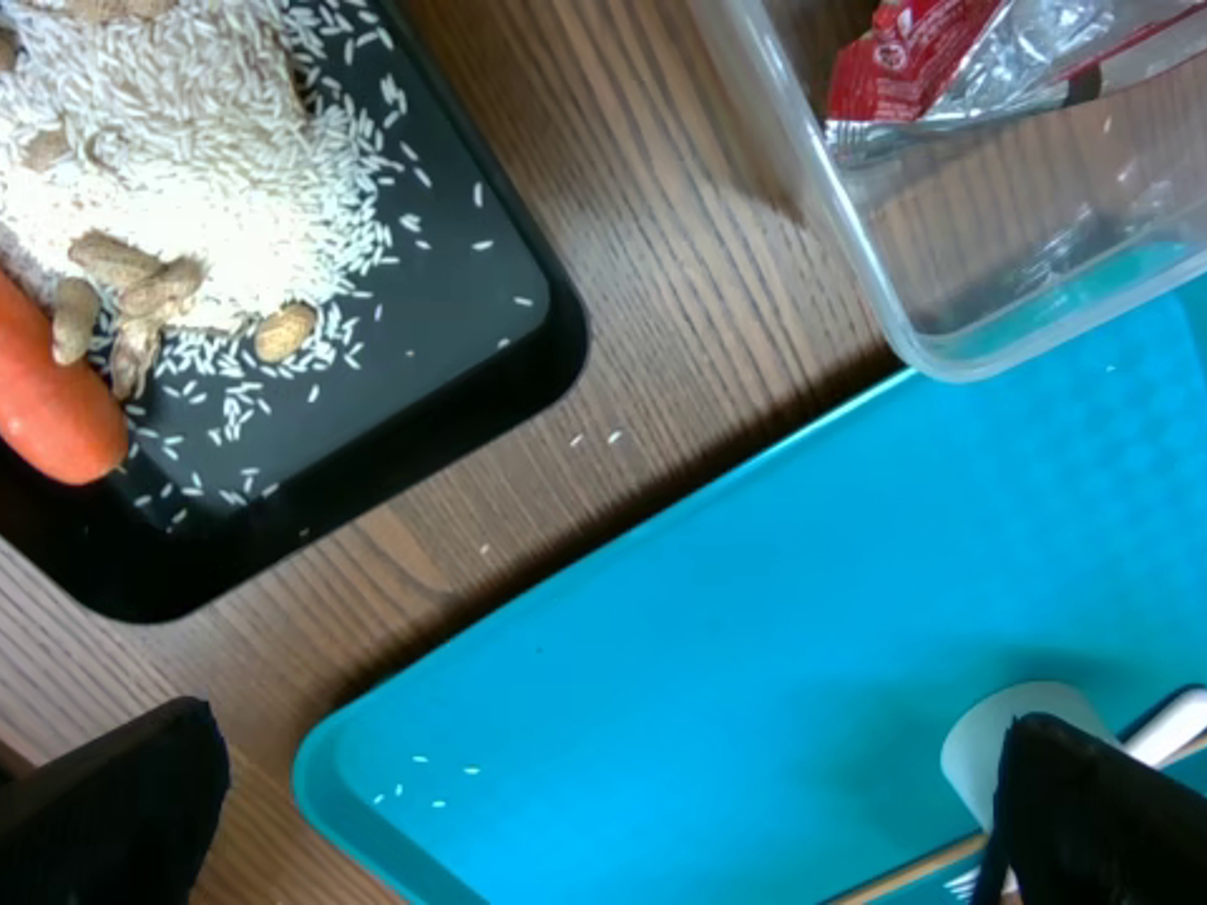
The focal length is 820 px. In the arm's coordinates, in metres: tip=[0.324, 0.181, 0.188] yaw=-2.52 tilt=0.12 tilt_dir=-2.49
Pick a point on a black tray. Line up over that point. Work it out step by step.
Black tray: at (473, 355)
Going straight down, the gripper lands at: (539, 299)
Error right in the image ≈ -0.022 m
Error up in the image ≈ -0.019 m
Image right, in the arm's axes = (cos(yaw), sin(yaw)) = (cos(-2.52), sin(-2.52)) = (-0.813, -0.582)
Image up, in the arm's axes = (-sin(yaw), cos(yaw)) = (0.582, -0.813)
Move = error right * image right + error up * image up = -0.022 * (-0.813, -0.582) + (-0.019) * (0.582, -0.813) = (0.007, 0.028) m
Target = tip + move = (0.324, 0.181) + (0.007, 0.028) = (0.331, 0.209) m
Length of the move = sqrt(0.007^2 + 0.028^2) = 0.029 m
Lined up already (within 0.02 m)? 0.029 >= 0.02, so no
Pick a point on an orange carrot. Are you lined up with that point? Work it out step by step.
Orange carrot: at (49, 405)
Going straight down, the gripper lands at: (539, 299)
Error right in the image ≈ -0.146 m
Error up in the image ≈ -0.022 m
Image right, in the arm's axes = (cos(yaw), sin(yaw)) = (cos(-2.52), sin(-2.52)) = (-0.813, -0.582)
Image up, in the arm's axes = (-sin(yaw), cos(yaw)) = (0.582, -0.813)
Move = error right * image right + error up * image up = -0.146 * (-0.813, -0.582) + (-0.022) * (0.582, -0.813) = (0.106, 0.103) m
Target = tip + move = (0.324, 0.181) + (0.106, 0.103) = (0.430, 0.284) m
Length of the move = sqrt(0.106^2 + 0.103^2) = 0.148 m
Lined up (within 0.02 m)? 0.148 >= 0.02, so no
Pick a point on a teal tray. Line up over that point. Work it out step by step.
Teal tray: at (657, 742)
Going straight down, the gripper lands at: (539, 299)
Error right in the image ≈ 0.047 m
Error up in the image ≈ -0.204 m
Image right, in the arm's axes = (cos(yaw), sin(yaw)) = (cos(-2.52), sin(-2.52)) = (-0.813, -0.582)
Image up, in the arm's axes = (-sin(yaw), cos(yaw)) = (0.582, -0.813)
Move = error right * image right + error up * image up = 0.047 * (-0.813, -0.582) + (-0.204) * (0.582, -0.813) = (-0.157, 0.138) m
Target = tip + move = (0.324, 0.181) + (-0.157, 0.138) = (0.167, 0.319) m
Length of the move = sqrt((-0.157)^2 + 0.138^2) = 0.209 m
Lined up already (within 0.02 m)? 0.209 >= 0.02, so no
